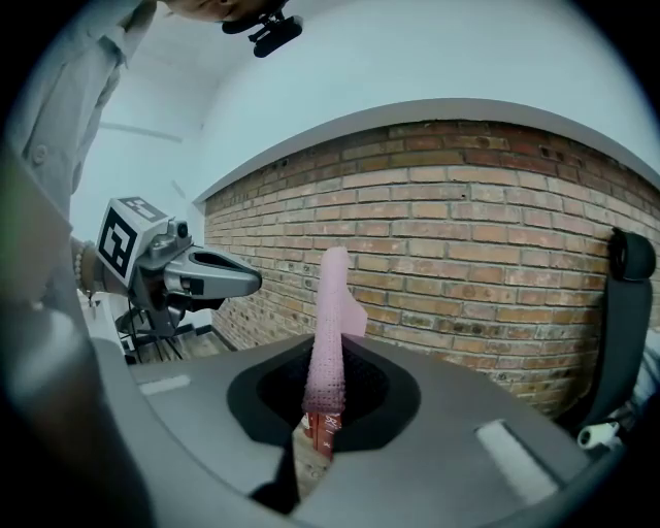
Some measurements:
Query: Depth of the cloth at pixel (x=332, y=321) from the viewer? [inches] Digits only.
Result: 3.7
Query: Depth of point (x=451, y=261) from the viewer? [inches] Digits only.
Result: 15.6
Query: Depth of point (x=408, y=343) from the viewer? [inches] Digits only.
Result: 18.4
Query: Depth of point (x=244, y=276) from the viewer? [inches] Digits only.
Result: 6.3
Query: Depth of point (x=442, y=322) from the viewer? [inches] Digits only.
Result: 16.1
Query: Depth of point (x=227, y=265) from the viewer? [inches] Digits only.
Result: 7.1
